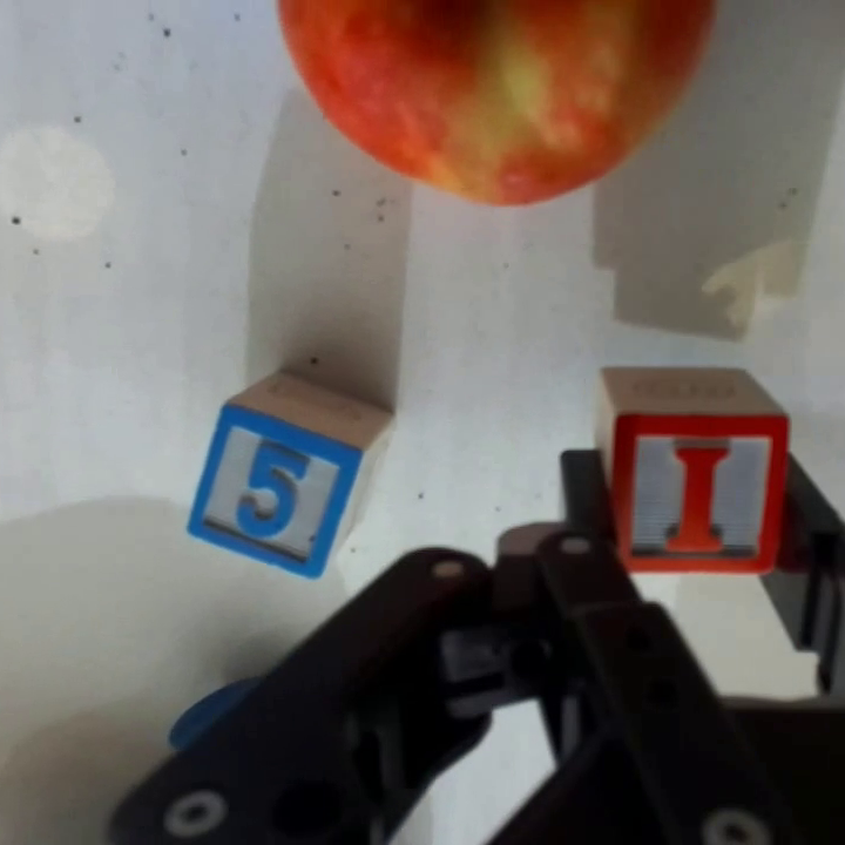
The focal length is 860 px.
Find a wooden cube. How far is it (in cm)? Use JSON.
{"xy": [690, 435], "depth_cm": 14.5}
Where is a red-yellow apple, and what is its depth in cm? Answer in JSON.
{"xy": [497, 95], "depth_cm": 12.4}
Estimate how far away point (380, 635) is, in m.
0.105
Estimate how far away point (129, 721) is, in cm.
22.2
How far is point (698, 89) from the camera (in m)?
0.174
